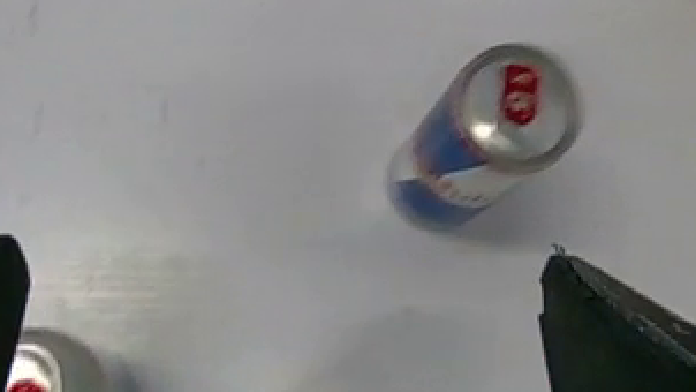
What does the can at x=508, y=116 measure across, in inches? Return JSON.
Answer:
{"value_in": 1.8}
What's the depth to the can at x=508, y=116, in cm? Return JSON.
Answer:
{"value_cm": 35.2}
